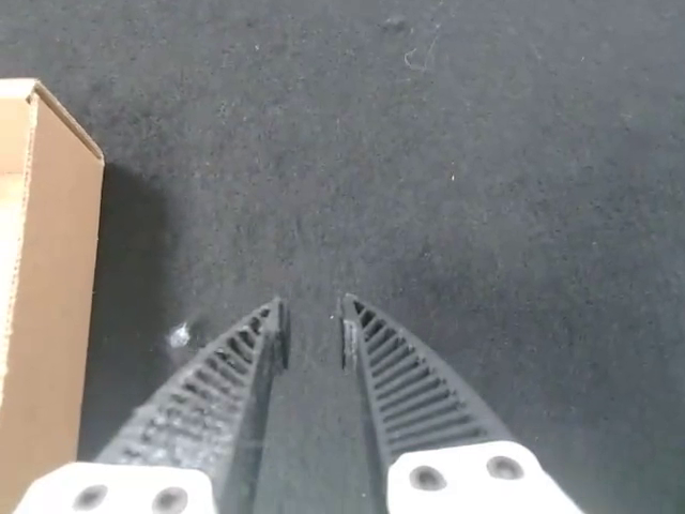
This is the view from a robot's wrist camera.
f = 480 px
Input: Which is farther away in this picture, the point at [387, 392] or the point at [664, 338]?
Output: the point at [664, 338]
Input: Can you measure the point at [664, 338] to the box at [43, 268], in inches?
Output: 8.4in
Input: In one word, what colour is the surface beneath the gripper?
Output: Black
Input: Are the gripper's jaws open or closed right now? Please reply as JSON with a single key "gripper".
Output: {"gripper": "open"}
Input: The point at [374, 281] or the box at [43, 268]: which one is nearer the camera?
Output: the box at [43, 268]
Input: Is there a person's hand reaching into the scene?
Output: No, there is no hand in view.
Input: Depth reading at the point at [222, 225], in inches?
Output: 7.6in
